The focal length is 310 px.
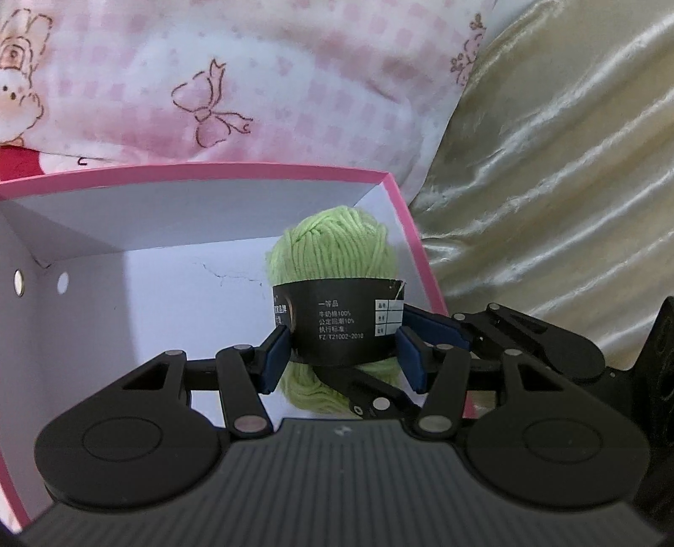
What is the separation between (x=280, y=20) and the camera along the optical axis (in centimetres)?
18.2

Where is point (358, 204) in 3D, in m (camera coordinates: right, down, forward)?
(0.016, -0.047, 0.268)

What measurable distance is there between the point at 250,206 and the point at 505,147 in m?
0.503

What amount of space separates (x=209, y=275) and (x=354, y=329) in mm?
155

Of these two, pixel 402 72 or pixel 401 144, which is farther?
pixel 401 144

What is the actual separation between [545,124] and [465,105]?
0.167 meters

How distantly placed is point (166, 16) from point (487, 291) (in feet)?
1.919

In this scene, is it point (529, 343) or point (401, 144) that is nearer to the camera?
point (529, 343)

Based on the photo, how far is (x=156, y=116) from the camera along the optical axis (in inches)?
7.69

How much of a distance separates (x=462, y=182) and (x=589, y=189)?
0.266 meters

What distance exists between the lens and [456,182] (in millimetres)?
607

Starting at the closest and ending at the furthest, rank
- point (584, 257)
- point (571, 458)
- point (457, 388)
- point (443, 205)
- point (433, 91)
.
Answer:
point (571, 458) → point (457, 388) → point (433, 91) → point (584, 257) → point (443, 205)

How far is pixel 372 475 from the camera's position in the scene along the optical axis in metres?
0.046

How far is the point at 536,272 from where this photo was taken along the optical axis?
443mm

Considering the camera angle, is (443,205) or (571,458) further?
(443,205)

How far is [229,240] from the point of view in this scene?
259mm

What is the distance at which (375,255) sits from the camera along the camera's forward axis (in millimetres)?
156

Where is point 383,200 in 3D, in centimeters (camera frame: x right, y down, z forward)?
(3.4, -4.7, 24.5)

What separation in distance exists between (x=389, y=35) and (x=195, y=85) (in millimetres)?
160

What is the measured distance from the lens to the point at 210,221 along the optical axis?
219 mm

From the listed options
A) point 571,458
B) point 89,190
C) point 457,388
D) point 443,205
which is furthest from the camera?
point 443,205

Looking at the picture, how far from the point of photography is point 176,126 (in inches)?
8.12

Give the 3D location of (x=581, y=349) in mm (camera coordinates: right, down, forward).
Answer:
(138, 52, 135)
